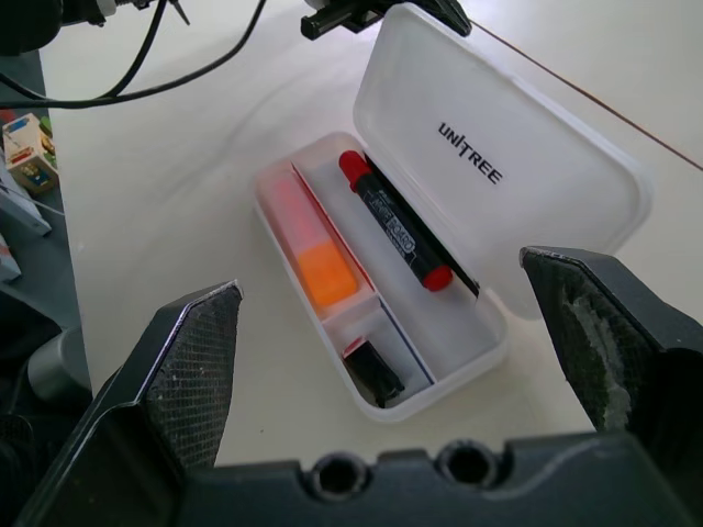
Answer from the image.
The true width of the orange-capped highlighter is 0.026 m.
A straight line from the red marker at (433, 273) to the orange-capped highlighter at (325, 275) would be 0.061 m long.
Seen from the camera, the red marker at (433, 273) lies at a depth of 0.243 m.
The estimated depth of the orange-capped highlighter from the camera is 0.251 m.
